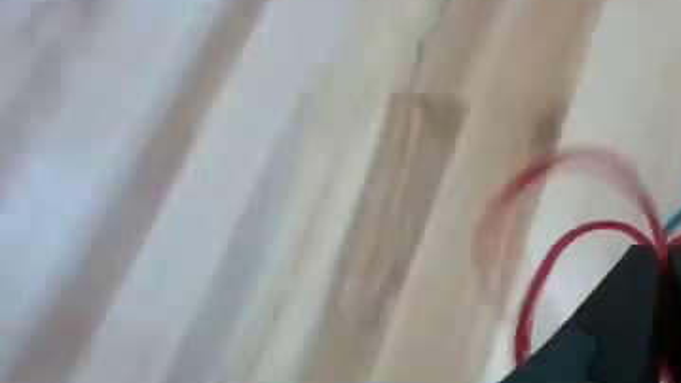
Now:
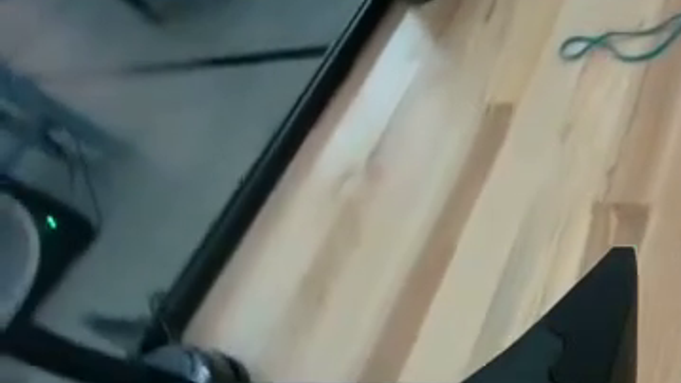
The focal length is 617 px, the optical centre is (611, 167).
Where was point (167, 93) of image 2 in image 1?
out of view
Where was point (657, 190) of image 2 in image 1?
[480, 83]
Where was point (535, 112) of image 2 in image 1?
out of view
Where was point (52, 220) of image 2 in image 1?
out of view
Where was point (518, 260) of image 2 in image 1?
[282, 164]
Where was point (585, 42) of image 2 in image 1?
out of view
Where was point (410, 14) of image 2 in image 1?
out of view
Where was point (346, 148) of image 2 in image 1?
out of view
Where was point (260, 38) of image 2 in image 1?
out of view
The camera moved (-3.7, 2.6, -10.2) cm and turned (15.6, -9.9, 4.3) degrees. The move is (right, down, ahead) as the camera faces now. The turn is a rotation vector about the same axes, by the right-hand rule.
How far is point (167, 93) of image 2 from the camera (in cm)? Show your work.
In image 1: out of view, so can't triangulate
Depth by eye ~ 289.5 cm
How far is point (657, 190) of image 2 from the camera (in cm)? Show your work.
In image 1: (480, 83)
Lens distortion: small
Without the rotation = (480, 83) rotated by (-15.6, 9.9, -4.3) degrees = (589, 258)
Shift in x = 589 - 657 = -68 px
Pixels from centre = 589 - 611 = -22 px
Depth = (focal length * move right - pixels from centre * move ahead) / shift = (617 * (-3.7) - (-22) * (-10.2)) / (-68) = (-2282.9 - 224.4) / (-68) = -2507.3 / (-68) = 36.9 cm
